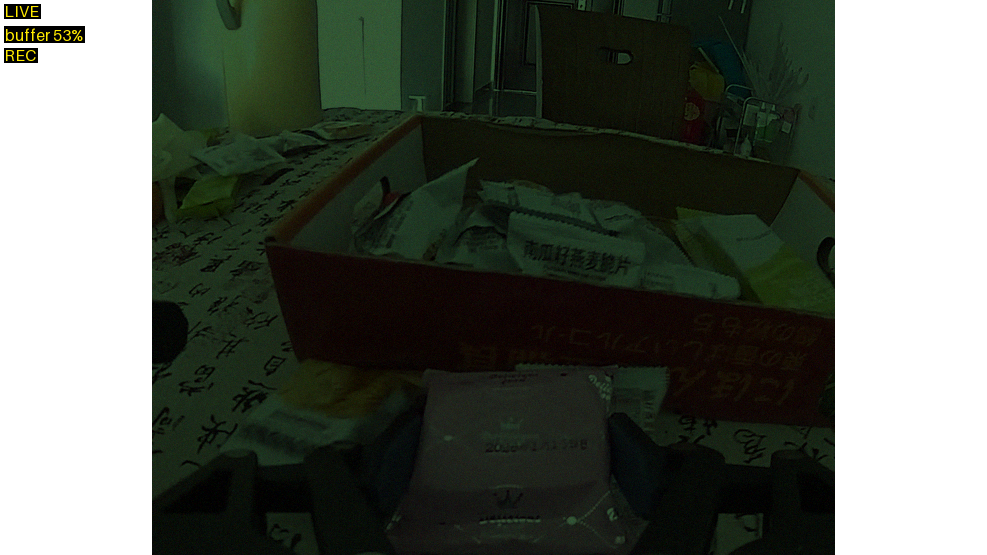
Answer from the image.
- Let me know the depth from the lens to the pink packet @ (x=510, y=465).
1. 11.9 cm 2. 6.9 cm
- 1
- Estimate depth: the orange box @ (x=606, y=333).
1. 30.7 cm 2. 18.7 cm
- 2
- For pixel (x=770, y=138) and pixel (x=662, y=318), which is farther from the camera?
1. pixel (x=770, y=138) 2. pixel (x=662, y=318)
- 1
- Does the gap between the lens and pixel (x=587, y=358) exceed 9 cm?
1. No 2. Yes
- 2
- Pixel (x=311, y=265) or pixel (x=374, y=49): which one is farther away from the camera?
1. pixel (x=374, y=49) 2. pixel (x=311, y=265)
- 1
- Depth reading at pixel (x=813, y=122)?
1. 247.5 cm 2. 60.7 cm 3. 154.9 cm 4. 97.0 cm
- 3
